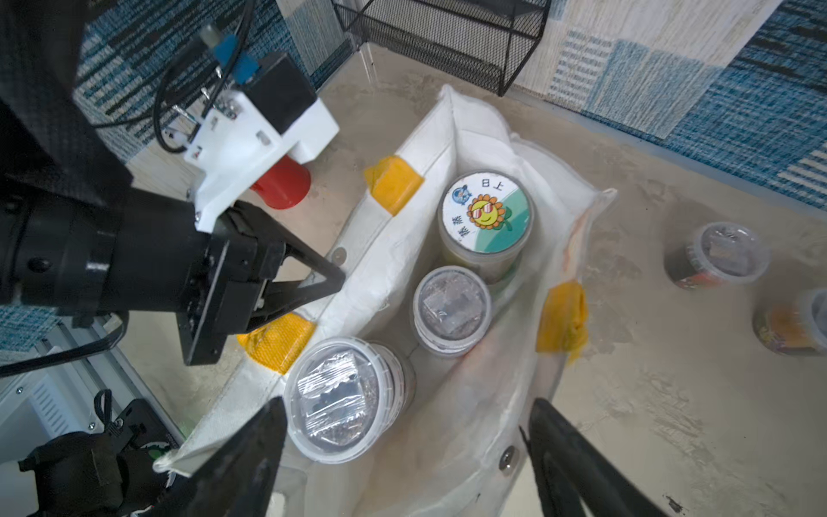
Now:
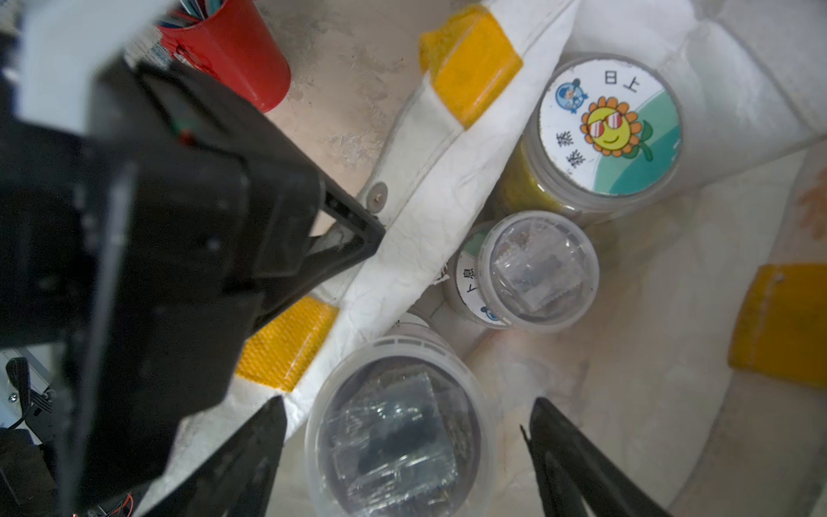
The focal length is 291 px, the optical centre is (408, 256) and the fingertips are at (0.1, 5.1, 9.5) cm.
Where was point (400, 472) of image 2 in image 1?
[335, 411]
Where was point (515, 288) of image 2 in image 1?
[437, 318]
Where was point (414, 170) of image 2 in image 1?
[364, 240]
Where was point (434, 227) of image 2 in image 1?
[379, 273]
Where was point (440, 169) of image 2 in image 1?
[381, 238]
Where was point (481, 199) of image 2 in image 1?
[409, 255]
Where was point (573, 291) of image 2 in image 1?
[476, 318]
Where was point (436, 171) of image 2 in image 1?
[379, 240]
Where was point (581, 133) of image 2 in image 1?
[467, 216]
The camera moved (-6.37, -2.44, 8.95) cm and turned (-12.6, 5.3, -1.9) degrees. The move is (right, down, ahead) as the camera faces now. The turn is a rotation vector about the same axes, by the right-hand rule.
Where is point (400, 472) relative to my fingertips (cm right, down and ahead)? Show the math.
Same point in image 1: (335, 411)
Lens distortion: small
Corrected for the turn = (335, 411) rotated by (12.6, -5.3, 1.9) degrees = (309, 337)
Shift in y = 337 − 472 = -135 px
Pixels from centre = 337 − 256 = 81 px
Depth = (focal length × move down − pixels from centre × move ahead) ÷ shift = (291 × (-2.44) − 81 × 8.95) ÷ (-135) = (-710.04 − 724.95) ÷ (-135) = -1434.99 ÷ (-135) = 10.6 cm
Right of the camera ≈ -0.3 cm
Down from the camera ≈ 7.3 cm
Offset = (right, down, depth) − fingertips = (-0.3, 7.3, 10.6) − (0.1, 5.1, 9.5) = (-0.4, 2.2, 1.1) cm
Between the fingers? no
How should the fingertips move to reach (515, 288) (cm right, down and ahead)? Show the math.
Same point in image 1: (437, 318)
Lens distortion: small
Corrected for the turn = (437, 318) rotated by (12.6, -5.3, 1.9) degrees = (409, 253)
Shift in x = 409 − 515 = -106 px
Pixels from centre = 409 − 408 = 1 px
Depth = (focal length × move right − pixels from centre × move ahead) ÷ shift = (291 × (-6.37) − 1 × 8.95) ÷ (-106) = (-1853.67 − 8.95) ÷ (-106) = -1862.62 ÷ (-106) = 17.6 cm
Right of the camera = (x − centre x) × depth ÷ focal length = (515 − 408) × 17.6 ÷ 291 = 6.5 cm
Down from the camera = (y − centre y) × depth ÷ focal length = (288 − 256) × 17.6 ÷ 291 = 1.9 cm
Offset = (right, down, depth) − fingertips = (6.5, 1.9, 17.6) − (0.1, 5.1, 9.5) = (6.4, -3.2, 8.1) cm
Between the fingers? no
